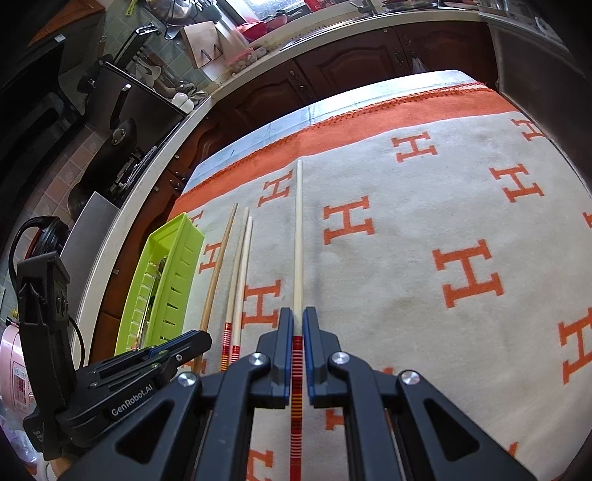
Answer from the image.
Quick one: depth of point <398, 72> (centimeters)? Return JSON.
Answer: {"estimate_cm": 56.7}
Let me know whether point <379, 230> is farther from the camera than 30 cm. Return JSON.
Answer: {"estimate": false}
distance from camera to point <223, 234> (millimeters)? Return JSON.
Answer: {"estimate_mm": 291}
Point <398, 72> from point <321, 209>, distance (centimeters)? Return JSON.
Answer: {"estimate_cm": 73.1}
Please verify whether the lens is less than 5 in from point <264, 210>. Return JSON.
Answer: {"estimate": false}
